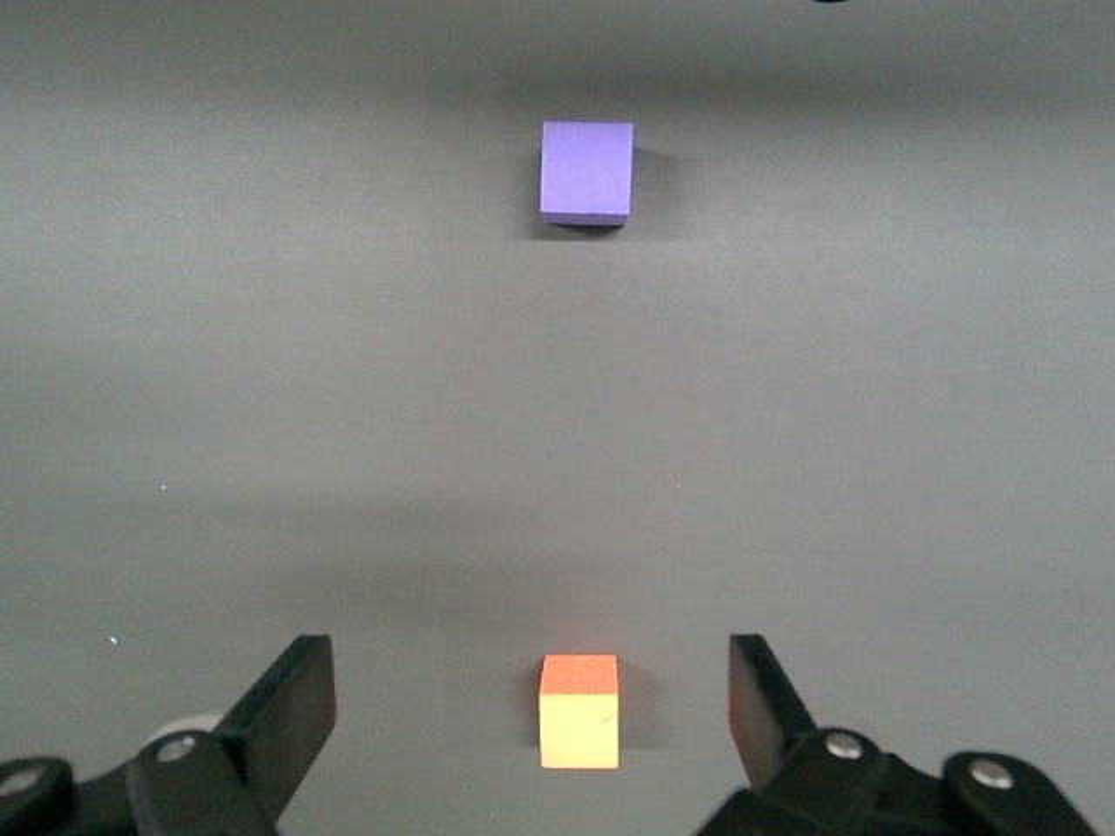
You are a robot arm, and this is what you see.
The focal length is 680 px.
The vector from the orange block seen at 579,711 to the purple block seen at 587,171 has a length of 39 centimetres.
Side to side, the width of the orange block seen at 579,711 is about 6 centimetres.
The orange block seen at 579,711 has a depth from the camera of 51 centimetres.
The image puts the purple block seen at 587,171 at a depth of 45 centimetres.
